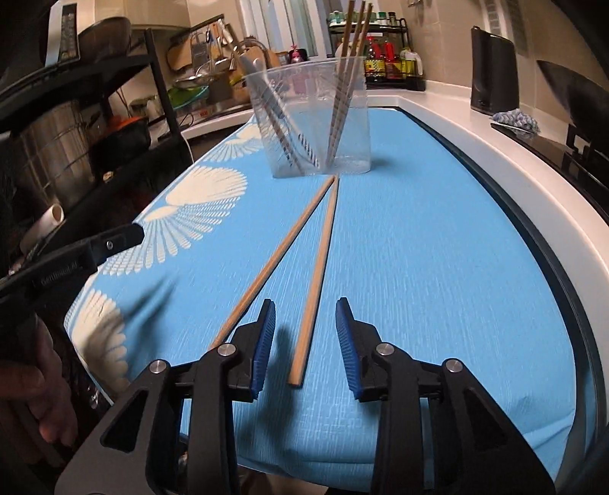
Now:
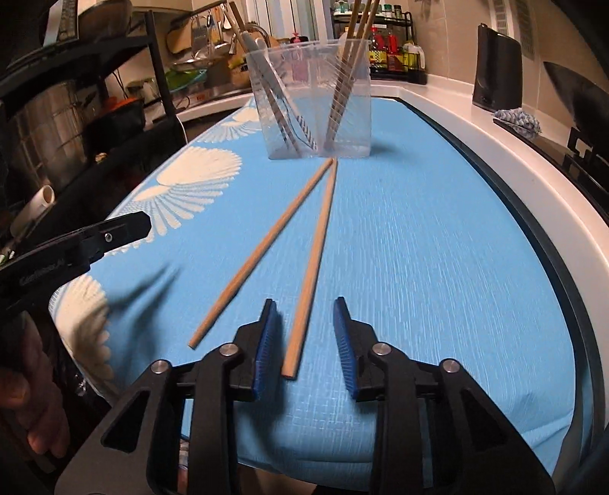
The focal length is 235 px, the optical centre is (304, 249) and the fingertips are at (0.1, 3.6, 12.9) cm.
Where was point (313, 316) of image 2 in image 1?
[317, 328]
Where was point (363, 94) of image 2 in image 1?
[361, 106]
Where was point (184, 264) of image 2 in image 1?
[196, 282]
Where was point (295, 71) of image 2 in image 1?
[295, 85]
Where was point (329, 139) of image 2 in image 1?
[330, 157]
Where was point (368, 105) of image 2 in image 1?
[366, 120]
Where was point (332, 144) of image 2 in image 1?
[333, 161]
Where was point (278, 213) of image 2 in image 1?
[283, 233]
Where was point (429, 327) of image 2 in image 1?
[426, 337]
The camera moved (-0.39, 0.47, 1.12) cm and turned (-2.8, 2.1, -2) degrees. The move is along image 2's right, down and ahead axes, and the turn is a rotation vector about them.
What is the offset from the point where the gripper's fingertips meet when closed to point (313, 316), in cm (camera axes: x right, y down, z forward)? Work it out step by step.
Same point in image 1: (317, 328)
Lens distortion: small
Without the rotation = (317, 328) rotated by (2.8, -2.1, 2) degrees = (306, 316)
Shift in x = 306 − 313 = -7 px, too small to triangulate
Depth by eye ≈ 12.8 cm
Right of the camera = (x − centre x) × depth / focal length = (313 − 304) × 12.8 / 235 = 0.5 cm
Down from the camera = (y − centre y) × depth / focal length = (316 − 249) × 12.8 / 235 = 3.6 cm
Offset = (right, down, depth) − fingertips = (0.5, 3.6, 12.8) − (0.1, 3.6, 12.9) = (0.4, 0.0, -0.1) cm
Is that point where the fingertips would close? yes
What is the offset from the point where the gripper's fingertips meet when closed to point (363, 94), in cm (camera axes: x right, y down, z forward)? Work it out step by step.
Same point in image 1: (361, 106)
Lens distortion: too large to triangulate
Depth by eye ≈ 22.3 cm
Right of the camera ≈ 6.9 cm
Down from the camera ≈ -18.1 cm
Offset = (right, down, depth) − fingertips = (6.9, -18.1, 22.3) − (0.1, 3.6, 12.9) = (6.8, -21.7, 9.4) cm
Is that point where the fingertips would close? no
